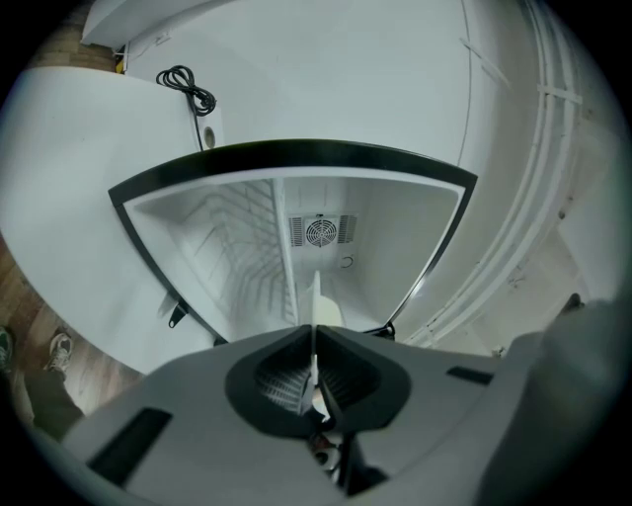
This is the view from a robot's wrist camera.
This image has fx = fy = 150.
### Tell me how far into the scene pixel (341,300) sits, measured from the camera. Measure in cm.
roughly 42.3 centimeters

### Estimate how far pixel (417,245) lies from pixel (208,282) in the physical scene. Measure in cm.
roughly 39.8 centimeters

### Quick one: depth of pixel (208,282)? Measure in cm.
roughly 25.6 centimeters

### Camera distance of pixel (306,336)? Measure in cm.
roughly 9.6 centimeters

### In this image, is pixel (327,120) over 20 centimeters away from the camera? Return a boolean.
true

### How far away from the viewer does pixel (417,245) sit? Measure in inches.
roughly 9.1 inches

